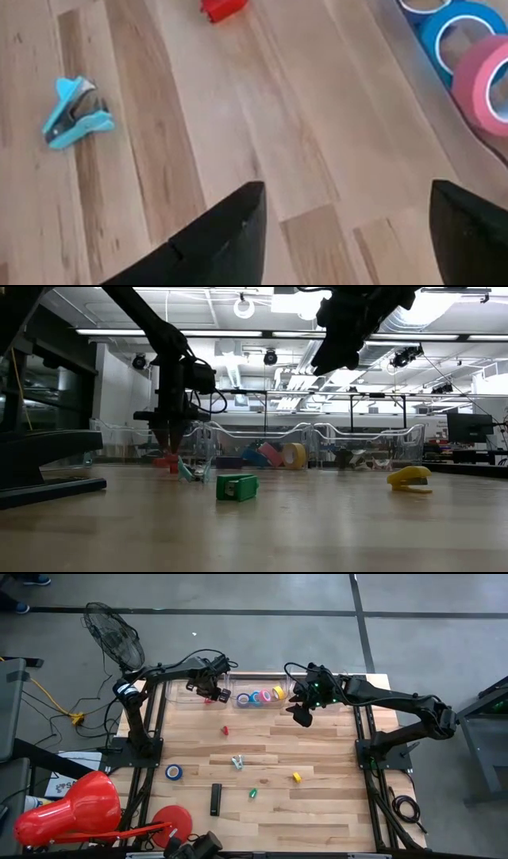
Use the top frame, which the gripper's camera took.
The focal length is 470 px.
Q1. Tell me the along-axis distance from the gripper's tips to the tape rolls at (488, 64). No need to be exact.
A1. 18 centimeters

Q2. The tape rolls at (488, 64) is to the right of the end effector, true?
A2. Yes

